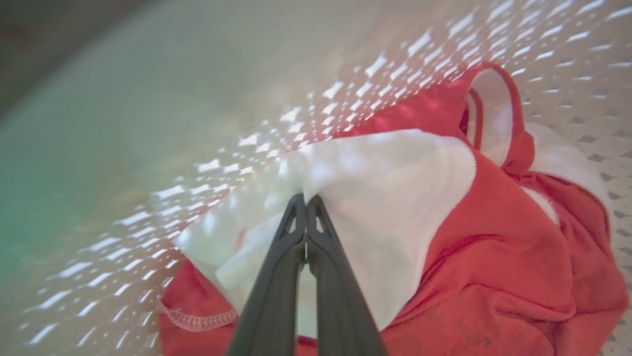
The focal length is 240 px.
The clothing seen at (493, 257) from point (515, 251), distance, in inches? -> The distance is about 0.5 in.
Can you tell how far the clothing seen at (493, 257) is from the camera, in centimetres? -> 13.0 cm, roughly.
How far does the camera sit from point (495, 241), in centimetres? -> It's roughly 12.8 cm from the lens.
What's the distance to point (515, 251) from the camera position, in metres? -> It's 0.130 m away.
